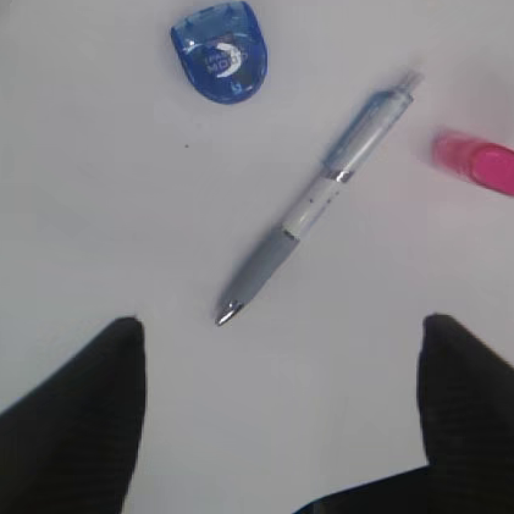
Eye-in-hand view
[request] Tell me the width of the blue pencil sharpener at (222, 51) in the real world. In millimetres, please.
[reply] 36 mm
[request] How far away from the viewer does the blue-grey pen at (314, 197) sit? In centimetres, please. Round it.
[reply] 28 cm
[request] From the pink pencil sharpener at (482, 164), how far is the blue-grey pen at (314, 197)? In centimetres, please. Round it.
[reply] 7 cm
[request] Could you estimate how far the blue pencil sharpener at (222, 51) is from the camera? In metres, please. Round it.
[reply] 0.25 m
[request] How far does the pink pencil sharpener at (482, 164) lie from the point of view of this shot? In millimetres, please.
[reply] 256 mm
